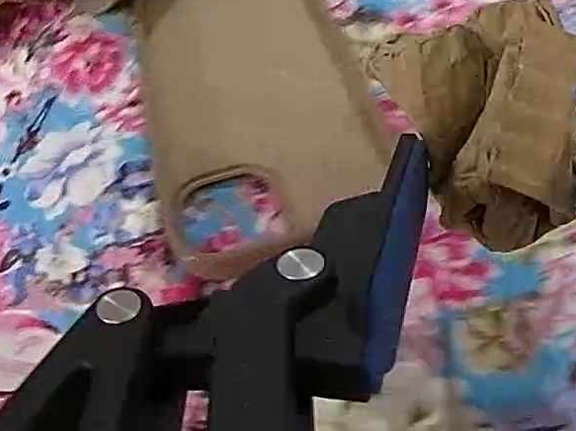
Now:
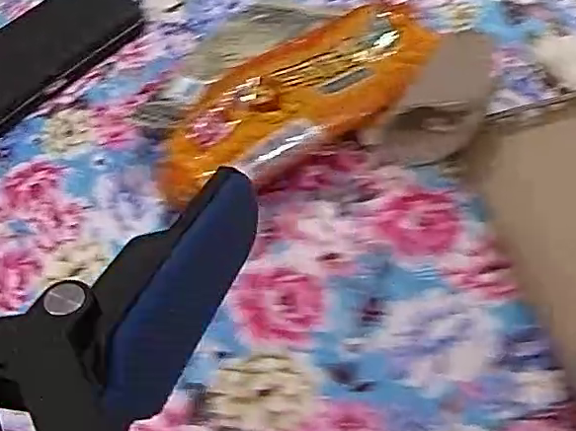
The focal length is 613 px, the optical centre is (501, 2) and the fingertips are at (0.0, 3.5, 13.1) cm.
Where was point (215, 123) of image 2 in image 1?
out of view
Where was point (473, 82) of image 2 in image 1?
out of view
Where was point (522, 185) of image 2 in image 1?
[189, 32]
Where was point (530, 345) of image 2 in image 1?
[143, 175]
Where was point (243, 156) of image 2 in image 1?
out of view
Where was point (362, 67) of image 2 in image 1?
out of view
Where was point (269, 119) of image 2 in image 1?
out of view
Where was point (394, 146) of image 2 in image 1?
out of view
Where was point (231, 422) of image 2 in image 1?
out of view
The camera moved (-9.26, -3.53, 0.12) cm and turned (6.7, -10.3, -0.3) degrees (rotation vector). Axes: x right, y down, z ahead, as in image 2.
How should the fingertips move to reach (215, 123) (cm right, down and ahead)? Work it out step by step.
In image 1: out of view, so can't triangulate
Depth by eye ~ 21.7 cm
Right of the camera ~ -11.2 cm
Down from the camera ~ 4.7 cm
From the fingertips = (right, down, depth) - fingertips = (-11.2, 4.7, 21.7) - (0.0, 3.5, 13.1) = (-11.2, 1.2, 8.6) cm
Is that point where the fingertips would close? no
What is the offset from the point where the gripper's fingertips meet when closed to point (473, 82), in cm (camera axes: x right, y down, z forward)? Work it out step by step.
In image 1: out of view, so can't triangulate
Depth by eye ~ 23.4 cm
Right of the camera = (x - centre x) * depth / focal length = (473 - 501) * 23.4 / 613 = -1.1 cm
Down from the camera = (y - centre y) * depth / focal length = (82 - 2) * 23.4 / 613 = 3.1 cm
From the fingertips = (right, down, depth) - fingertips = (-1.1, 3.1, 23.4) - (0.0, 3.5, 13.1) = (-1.1, -0.4, 10.3) cm
Is that point where the fingertips would close? no
